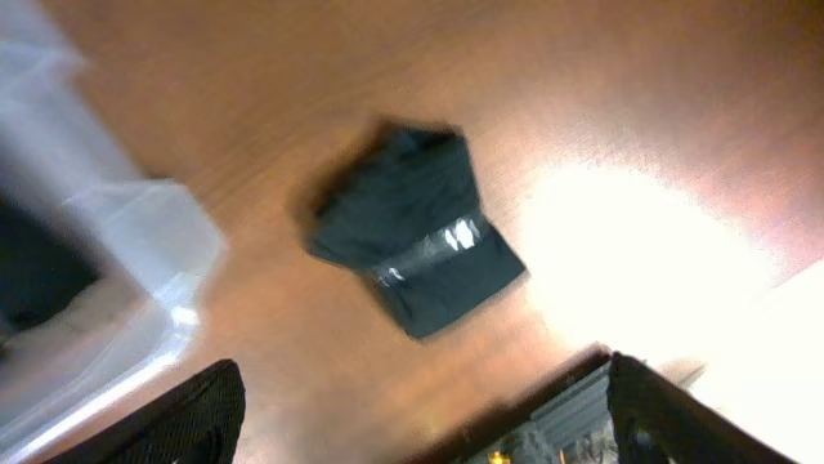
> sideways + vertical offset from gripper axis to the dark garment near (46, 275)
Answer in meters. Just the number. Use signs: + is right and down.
(-0.278, 0.092)
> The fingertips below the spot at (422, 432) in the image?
no
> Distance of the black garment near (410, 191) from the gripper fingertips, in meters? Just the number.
0.248
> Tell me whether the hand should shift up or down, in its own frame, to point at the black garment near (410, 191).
down
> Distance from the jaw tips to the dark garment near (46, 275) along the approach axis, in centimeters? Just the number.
20.0
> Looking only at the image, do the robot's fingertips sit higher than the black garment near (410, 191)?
no
